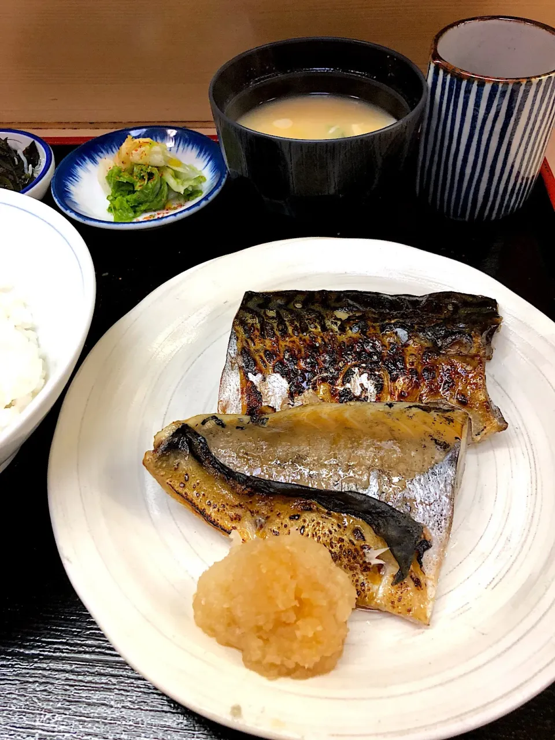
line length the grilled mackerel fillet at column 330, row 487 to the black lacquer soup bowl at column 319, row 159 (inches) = 6.5
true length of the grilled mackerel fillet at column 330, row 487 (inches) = 4.8
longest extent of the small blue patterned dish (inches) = 4.0
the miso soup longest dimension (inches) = 3.4
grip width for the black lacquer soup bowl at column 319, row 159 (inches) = 4.2
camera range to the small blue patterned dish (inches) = 17.3
